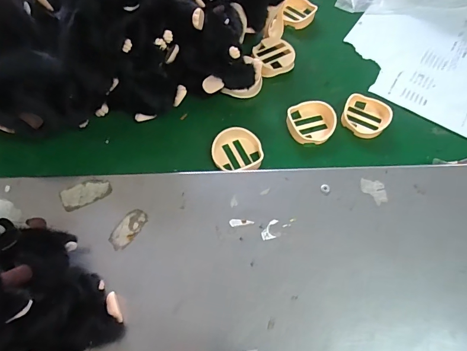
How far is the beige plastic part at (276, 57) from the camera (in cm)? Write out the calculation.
Opposite edges: (252, 55), (295, 55)
Real size ~ 5.8 cm
Size in the image = 295 - 252 = 43 px
Focal length ~ 360 px
Distance from the camera = focal length * real size / size in the image = 360 * 5.8 / 43 = 48.6 cm
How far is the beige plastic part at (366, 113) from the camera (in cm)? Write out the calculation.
Opposite edges: (344, 106), (391, 122)
Real size ~ 6.1 cm
Size in the image = sqrt((391 - 344)**2 + (122 - 106)**2) = 50 px
Distance from the camera = focal length * real size / size in the image = 360 * 6.1 / 50 = 43.9 cm
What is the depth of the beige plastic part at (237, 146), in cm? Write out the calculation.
Opposite edges: (210, 152), (263, 152)
Real size ~ 6.1 cm
Size in the image = 263 - 210 = 53 px
Distance from the camera = focal length * real size / size in the image = 360 * 6.1 / 53 = 41.4 cm
